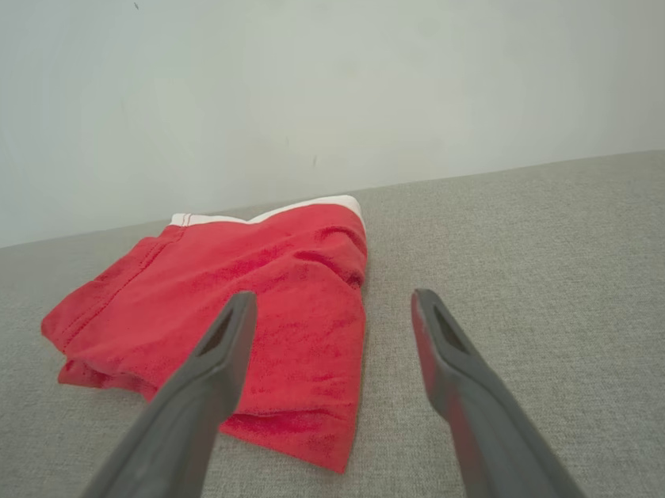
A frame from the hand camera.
Question: The point at column 475, row 287 vs the point at column 11, row 137: is the first one farther from the camera?
[A] Yes
[B] No
Answer: [B] No

Question: Estimate the true distance between the point at column 139, row 161 and the point at column 286, row 272.
[A] 54 centimeters
[B] 153 centimeters
[C] 76 centimeters
[D] 108 centimeters
Answer: [A] 54 centimeters

Question: depth of the point at column 394, row 268
[A] 146 centimeters
[B] 28 centimeters
[C] 84 centimeters
[D] 48 centimeters
Answer: [B] 28 centimeters

Question: Give me the depth of the point at column 406, row 154.
[A] 18 centimeters
[B] 10 centimeters
[C] 59 centimeters
[D] 33 centimeters
Answer: [C] 59 centimeters

